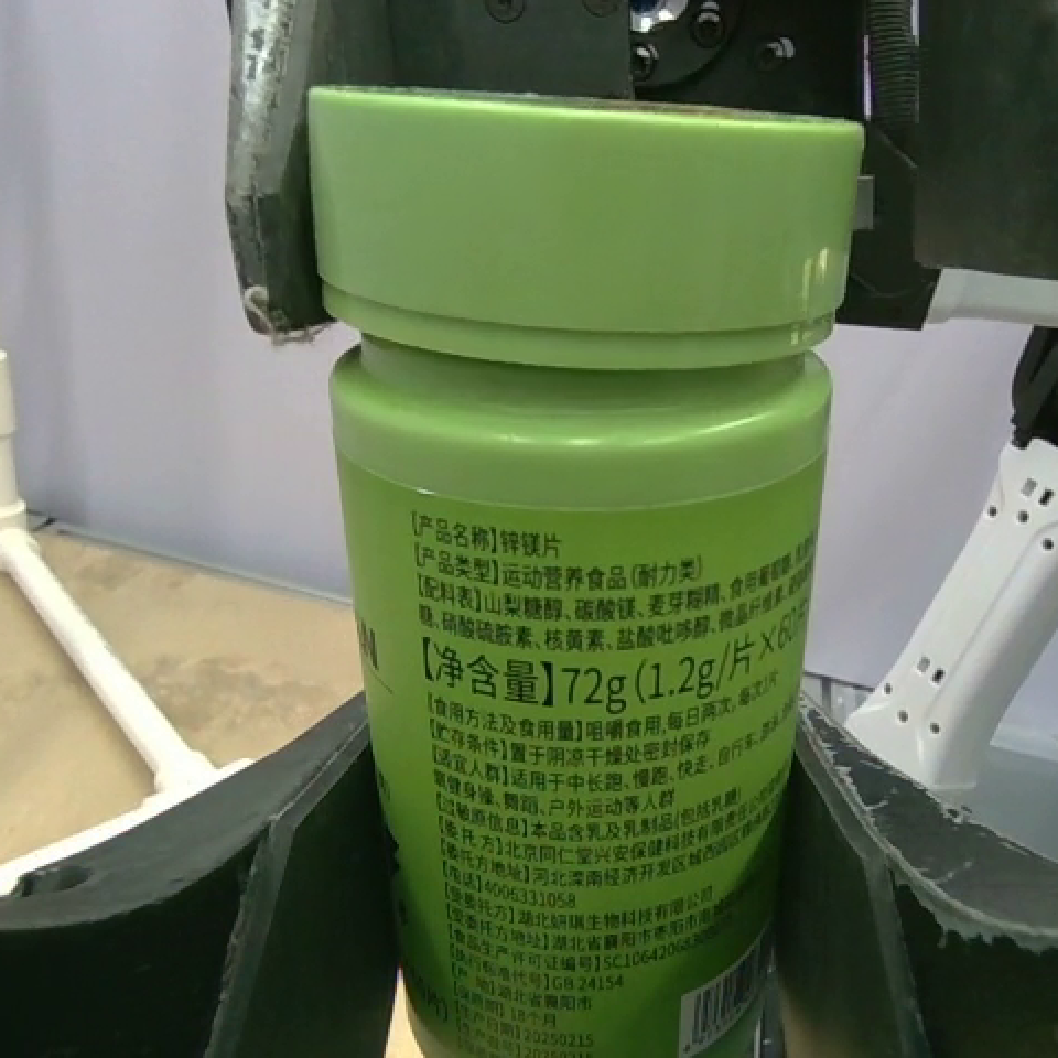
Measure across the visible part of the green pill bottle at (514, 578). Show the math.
Real size ≈ 4.3 cm
Endpoints: (351, 570), (807, 595)
Size in the image = √((807 - 351)² + (595 - 570)²) = 457 px
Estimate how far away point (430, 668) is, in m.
0.09
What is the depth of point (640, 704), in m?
0.08
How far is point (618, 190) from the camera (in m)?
0.07
